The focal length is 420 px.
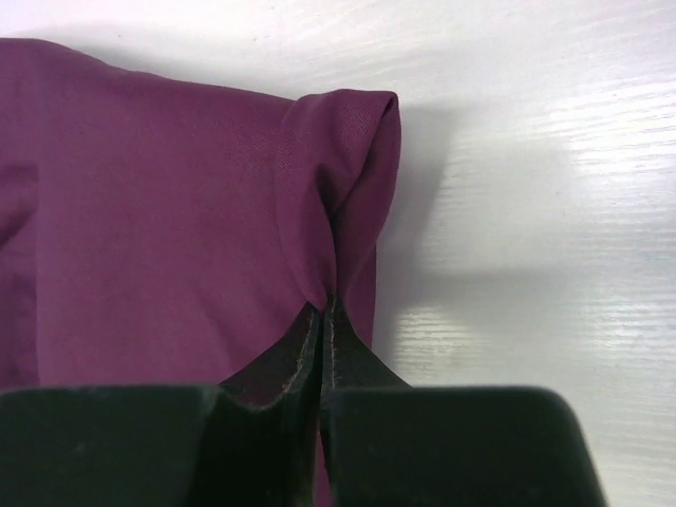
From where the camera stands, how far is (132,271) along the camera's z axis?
0.21m

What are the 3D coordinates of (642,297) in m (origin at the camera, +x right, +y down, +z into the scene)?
(0.111, 0.015, 0.151)

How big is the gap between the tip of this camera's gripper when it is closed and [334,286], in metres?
0.01

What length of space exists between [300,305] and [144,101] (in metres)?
0.12

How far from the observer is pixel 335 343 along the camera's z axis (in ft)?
0.33

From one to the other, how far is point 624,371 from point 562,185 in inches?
2.94

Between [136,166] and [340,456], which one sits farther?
[136,166]

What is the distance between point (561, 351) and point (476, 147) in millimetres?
88

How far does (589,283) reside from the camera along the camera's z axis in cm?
15.7

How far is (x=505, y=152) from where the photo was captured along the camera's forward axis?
16.2 centimetres

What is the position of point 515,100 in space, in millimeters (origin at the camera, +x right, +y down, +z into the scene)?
(67, -59, 157)

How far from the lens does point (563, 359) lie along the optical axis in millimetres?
166

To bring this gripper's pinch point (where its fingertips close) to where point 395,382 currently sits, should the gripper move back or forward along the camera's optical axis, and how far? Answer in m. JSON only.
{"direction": "back", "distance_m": 0.071}

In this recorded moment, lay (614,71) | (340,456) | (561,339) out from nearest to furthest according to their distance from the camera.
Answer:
1. (340,456)
2. (614,71)
3. (561,339)

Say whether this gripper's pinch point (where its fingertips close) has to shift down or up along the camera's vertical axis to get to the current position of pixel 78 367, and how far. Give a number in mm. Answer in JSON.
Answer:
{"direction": "down", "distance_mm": 42}

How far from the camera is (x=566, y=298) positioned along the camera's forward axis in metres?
0.16

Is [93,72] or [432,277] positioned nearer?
[432,277]

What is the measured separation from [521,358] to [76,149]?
9.46 inches

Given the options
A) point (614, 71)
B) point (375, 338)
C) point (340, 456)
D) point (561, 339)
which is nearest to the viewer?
point (340, 456)

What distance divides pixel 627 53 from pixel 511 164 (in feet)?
0.17

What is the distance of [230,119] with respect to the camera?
178 millimetres

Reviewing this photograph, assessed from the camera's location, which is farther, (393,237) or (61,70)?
(61,70)

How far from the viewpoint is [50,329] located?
0.23 meters

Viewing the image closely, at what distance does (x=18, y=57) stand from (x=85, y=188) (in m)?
0.10

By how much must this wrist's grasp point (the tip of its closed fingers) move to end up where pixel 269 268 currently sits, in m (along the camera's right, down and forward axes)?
(-0.024, -0.014, 0.027)

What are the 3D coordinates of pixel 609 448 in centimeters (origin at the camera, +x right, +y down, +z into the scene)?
(10.7, 7.6, 16.3)

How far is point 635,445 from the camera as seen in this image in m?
0.16
